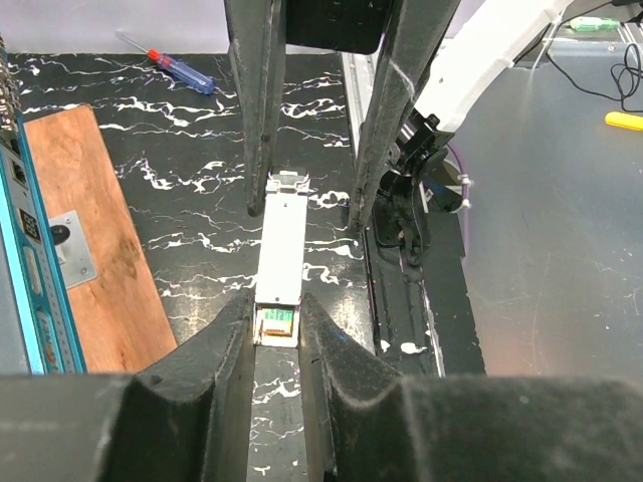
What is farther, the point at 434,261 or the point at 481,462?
the point at 434,261

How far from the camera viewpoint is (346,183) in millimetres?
606

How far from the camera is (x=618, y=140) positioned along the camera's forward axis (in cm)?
70.2

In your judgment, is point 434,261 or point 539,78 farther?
point 539,78

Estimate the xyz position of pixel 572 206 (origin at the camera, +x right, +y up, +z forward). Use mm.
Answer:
(348, 48, 637)

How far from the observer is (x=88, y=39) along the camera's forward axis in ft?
2.159

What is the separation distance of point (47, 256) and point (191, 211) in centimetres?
34.6

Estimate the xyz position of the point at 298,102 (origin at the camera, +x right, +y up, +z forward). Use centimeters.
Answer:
(-3.6, 20.8, 65.7)

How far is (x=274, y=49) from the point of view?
5.10 inches

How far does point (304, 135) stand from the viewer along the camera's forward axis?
0.634m

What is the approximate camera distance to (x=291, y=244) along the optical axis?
13.5cm

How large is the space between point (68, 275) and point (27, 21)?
1.426ft

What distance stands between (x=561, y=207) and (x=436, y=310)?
25.2 centimetres

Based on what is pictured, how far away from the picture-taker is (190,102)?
633 millimetres

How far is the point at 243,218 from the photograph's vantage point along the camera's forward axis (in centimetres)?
56.2

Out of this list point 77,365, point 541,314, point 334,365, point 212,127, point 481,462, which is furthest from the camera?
point 212,127

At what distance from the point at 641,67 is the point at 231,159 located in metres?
0.703
